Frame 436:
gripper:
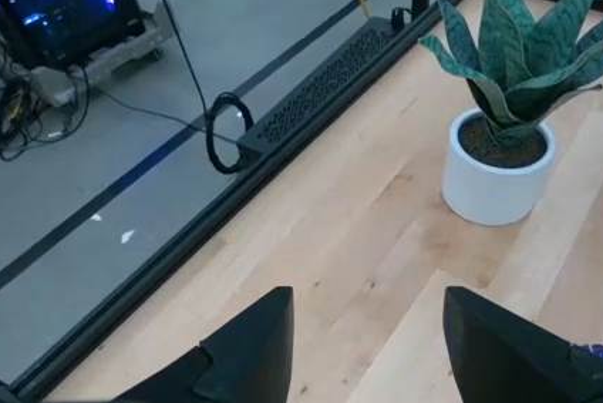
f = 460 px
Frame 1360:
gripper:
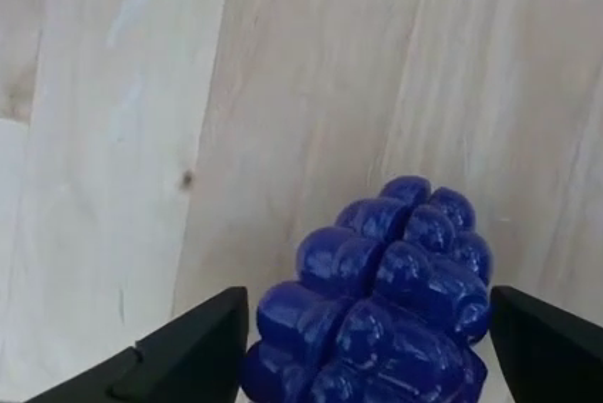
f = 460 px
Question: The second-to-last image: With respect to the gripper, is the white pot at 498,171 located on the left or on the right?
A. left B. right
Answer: B

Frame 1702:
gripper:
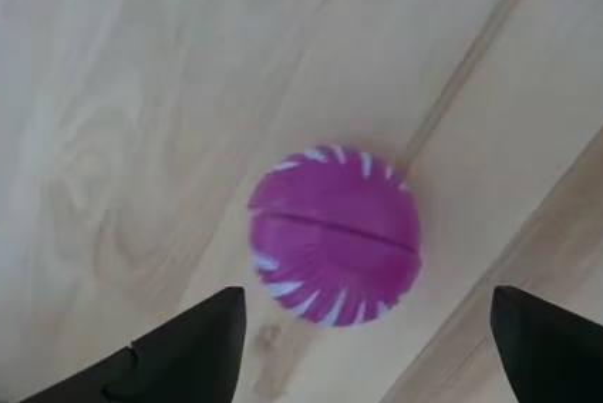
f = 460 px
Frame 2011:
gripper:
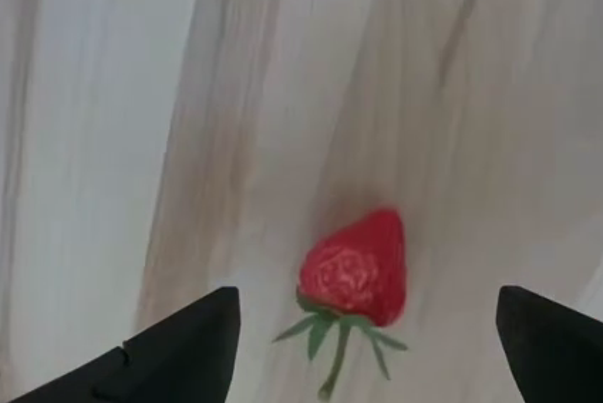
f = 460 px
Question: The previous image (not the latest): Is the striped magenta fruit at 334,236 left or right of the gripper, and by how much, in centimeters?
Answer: 0.9 cm left

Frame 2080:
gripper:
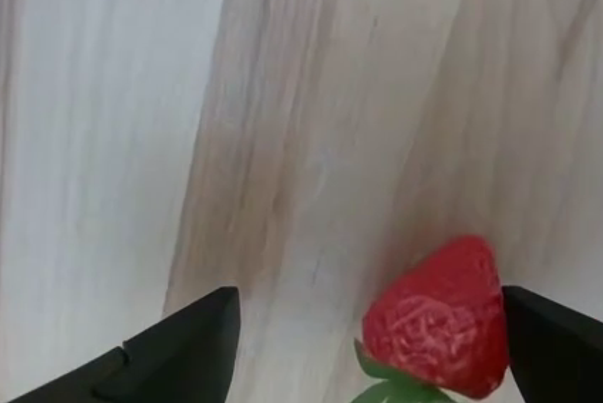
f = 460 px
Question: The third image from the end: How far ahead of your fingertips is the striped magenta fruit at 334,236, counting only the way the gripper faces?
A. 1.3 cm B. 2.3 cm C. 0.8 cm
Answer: B

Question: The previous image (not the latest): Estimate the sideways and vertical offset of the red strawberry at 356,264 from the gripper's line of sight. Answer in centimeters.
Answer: 0.3 cm left, 0.5 cm up

